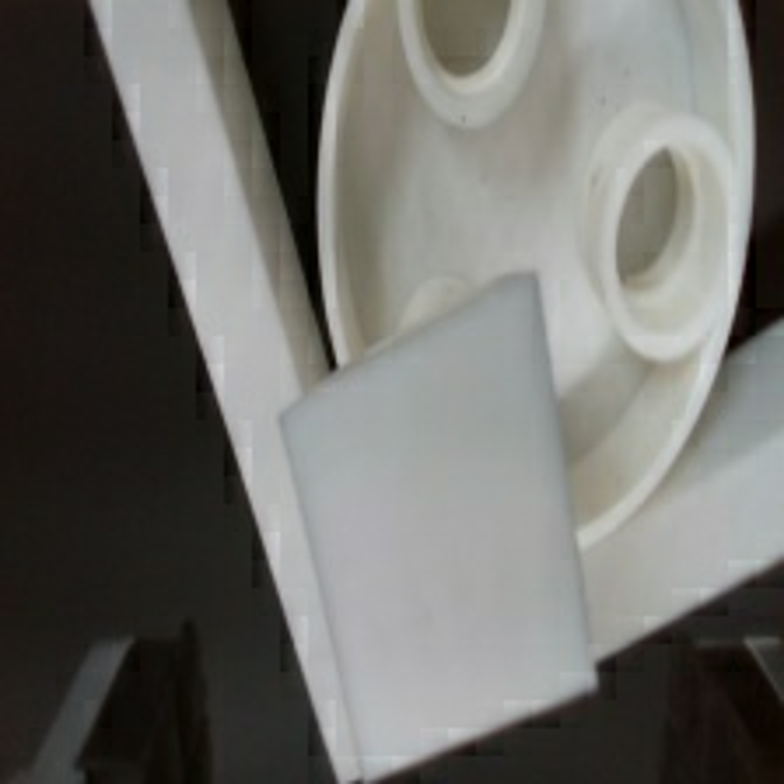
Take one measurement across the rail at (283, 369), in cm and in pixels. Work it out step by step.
Real size ≈ 3.2 cm
Opposite edges: (213, 392), (323, 357)
Apparent size = √((323 - 213)² + (392 - 357)²) = 115 px
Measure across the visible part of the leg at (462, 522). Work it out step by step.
Real size ≈ 3.5 cm
Opposite edges: (313, 556), (565, 499)
Apparent size = √((565 - 313)² + (556 - 499)²) = 258 px
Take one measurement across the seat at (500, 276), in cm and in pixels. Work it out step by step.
Real size ≈ 9.8 cm
Opposite edges: (323, 276), (740, 276)
Apparent size = 740 - 323 = 417 px
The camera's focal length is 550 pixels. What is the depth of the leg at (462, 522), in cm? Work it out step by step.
Depth = focal length × real size / apparent size = 550 × 3.5 / 258 = 7.5 cm
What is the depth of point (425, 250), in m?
0.154
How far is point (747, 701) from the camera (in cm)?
7.2
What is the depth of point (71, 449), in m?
0.177
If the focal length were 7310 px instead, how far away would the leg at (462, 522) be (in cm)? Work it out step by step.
Depth = focal length × real size / apparent size = 7310 × 3.5 / 258 = 99.2 cm
